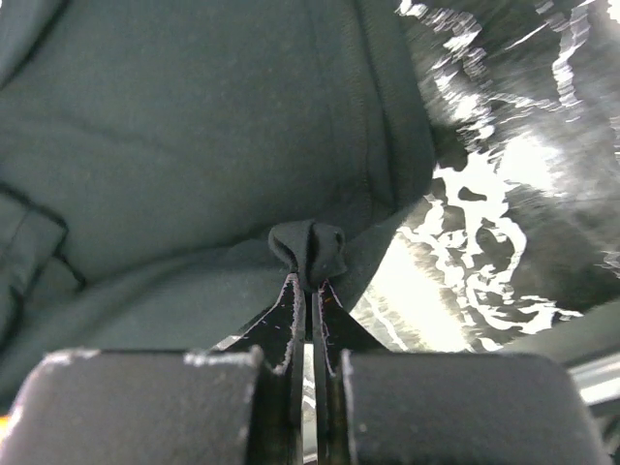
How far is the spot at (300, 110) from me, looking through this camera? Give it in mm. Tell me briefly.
Measured from the camera, the spot at (300, 110) is 238mm away.

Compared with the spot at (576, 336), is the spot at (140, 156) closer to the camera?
No.

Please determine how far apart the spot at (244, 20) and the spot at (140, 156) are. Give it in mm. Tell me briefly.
The spot at (244, 20) and the spot at (140, 156) sit about 136mm from each other.

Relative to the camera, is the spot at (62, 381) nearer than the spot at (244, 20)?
Yes.

